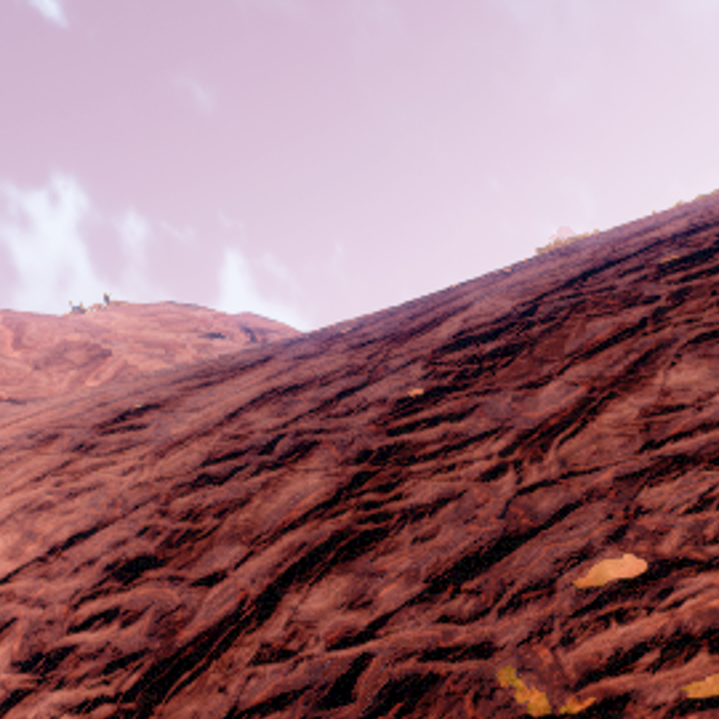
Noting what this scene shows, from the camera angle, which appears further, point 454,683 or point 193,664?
point 193,664

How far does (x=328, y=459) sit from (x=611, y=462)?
2.95 meters

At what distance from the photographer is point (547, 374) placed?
711 cm

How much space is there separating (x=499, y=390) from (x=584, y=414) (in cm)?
121

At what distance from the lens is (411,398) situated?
8.00 metres

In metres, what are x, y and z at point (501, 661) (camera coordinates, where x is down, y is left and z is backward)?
(1.46, -0.69, -3.95)

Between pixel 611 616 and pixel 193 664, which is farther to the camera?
pixel 193 664

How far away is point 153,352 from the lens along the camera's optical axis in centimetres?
2773

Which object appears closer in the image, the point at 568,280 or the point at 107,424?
the point at 568,280

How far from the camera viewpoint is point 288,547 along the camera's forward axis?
6418 mm

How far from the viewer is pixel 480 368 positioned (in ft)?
26.1

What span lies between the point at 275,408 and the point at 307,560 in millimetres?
3567

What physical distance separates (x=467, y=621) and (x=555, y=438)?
1.95 m

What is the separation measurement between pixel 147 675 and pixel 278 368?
225 inches

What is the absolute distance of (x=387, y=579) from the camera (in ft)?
17.4

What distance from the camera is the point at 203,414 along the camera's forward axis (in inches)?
408

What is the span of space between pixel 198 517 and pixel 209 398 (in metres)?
3.38

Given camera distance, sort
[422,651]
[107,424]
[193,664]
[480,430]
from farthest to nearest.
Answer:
[107,424]
[480,430]
[193,664]
[422,651]

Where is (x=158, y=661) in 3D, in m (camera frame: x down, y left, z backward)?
(2.09, 1.35, -5.81)

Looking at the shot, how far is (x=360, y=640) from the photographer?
4824 mm

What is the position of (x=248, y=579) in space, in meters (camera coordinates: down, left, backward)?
(1.64, 0.80, -6.26)

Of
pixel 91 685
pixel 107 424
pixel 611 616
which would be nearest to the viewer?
pixel 611 616

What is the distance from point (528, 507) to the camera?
17.3ft
